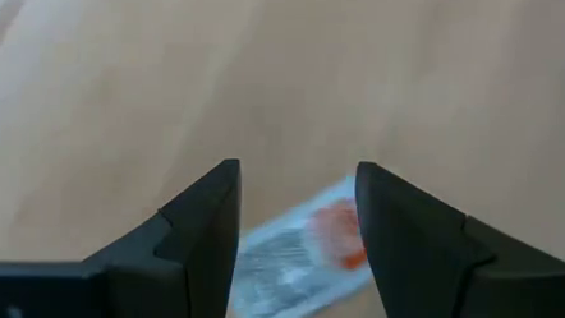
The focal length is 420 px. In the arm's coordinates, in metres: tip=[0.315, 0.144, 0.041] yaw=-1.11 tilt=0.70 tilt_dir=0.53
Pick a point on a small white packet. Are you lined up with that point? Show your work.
Small white packet: pixel (303, 268)
Spot straight below the gripper: (303, 204)
Offset right in the picture ~ -0.001 m
Offset up in the picture ~ -0.022 m
Picture right, in the arm's axes = (cos(yaw), sin(yaw)) = (cos(-1.11), sin(-1.11)) = (0.445, -0.896)
Picture up, in the arm's axes = (-sin(yaw), cos(yaw)) = (0.896, 0.445)
Move = offset right * picture right + offset up * picture up = -0.001 * (0.445, -0.896) + (-0.022) * (0.896, 0.445) = (-0.020, -0.009) m
New position = tip + move = (0.315, 0.144) + (-0.020, -0.009) = (0.295, 0.135) m
Distance to move = sqrt((-0.020)**2 + (-0.009)**2) = 0.022 m
Lined up (within 0.02 m)? 0.022 >= 0.02, so no
